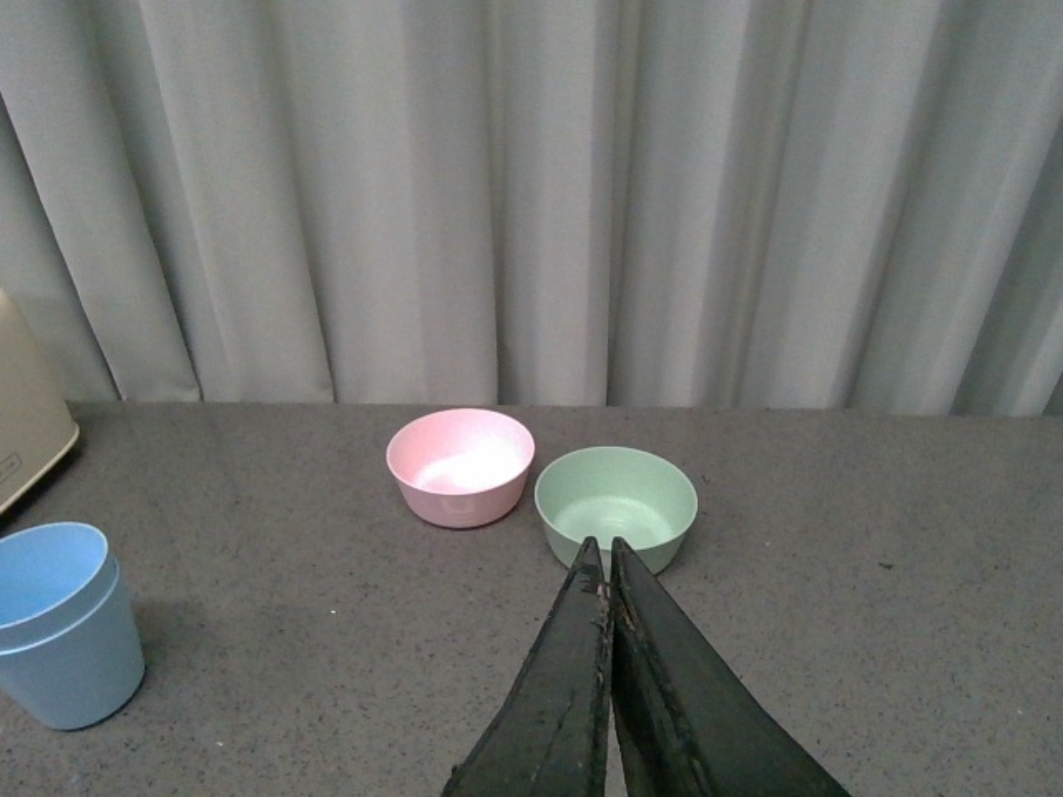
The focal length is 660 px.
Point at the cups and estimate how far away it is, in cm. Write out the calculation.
Position in the image: (60, 625)
Opposite edges: (72, 522), (72, 729)
Size in the image = 729 - 522 = 207 px
Physical size ≈ 11.5 cm
Depth = focal length × physical size / size in the image = 660 × 11.5 / 207 = 36.7 cm
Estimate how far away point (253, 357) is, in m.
0.66
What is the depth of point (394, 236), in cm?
59.5
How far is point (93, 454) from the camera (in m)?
0.61
